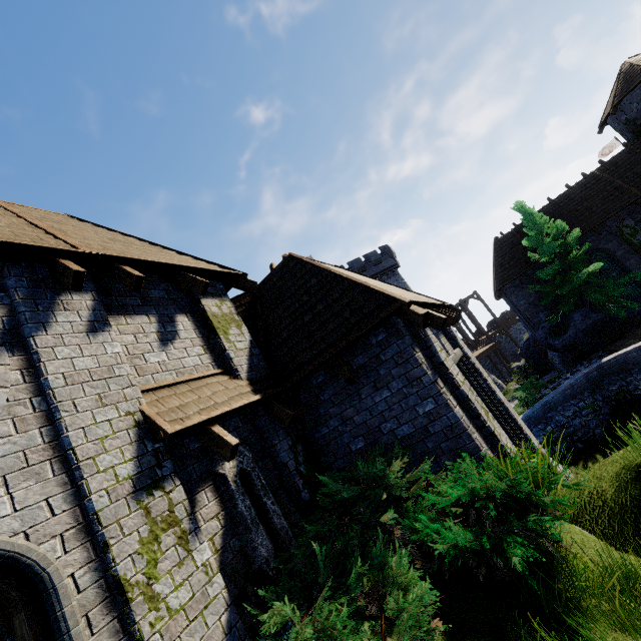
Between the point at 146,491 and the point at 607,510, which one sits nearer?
the point at 146,491

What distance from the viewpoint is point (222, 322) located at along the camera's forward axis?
6777mm

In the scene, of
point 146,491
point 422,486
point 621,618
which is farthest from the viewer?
point 422,486

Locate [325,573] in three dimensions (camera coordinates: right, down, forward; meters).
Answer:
(0.05, 2.80, 3.54)

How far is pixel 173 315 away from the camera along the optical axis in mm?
6137

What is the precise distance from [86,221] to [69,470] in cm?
639

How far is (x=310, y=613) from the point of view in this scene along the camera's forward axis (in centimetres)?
356

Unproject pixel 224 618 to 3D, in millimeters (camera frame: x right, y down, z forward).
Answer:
(-1095, 3412, 3670)

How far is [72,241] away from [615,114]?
32129mm

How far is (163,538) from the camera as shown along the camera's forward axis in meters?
3.69

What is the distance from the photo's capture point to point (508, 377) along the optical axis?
3978cm

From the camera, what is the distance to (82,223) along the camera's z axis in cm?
725

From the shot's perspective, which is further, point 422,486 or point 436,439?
point 436,439

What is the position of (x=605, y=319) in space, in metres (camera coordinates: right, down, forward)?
(15.96, -0.03, 17.95)

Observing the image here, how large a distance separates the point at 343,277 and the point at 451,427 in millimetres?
3427

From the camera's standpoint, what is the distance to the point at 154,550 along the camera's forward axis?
3559 mm

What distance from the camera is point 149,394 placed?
189 inches

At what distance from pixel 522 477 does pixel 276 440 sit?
385cm

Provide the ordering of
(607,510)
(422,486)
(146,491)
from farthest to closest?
(607,510)
(422,486)
(146,491)

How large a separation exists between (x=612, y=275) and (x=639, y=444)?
21387 millimetres

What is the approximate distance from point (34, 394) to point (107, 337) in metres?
1.15

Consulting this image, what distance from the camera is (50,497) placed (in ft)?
10.7

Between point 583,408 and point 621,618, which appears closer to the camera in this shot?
point 621,618
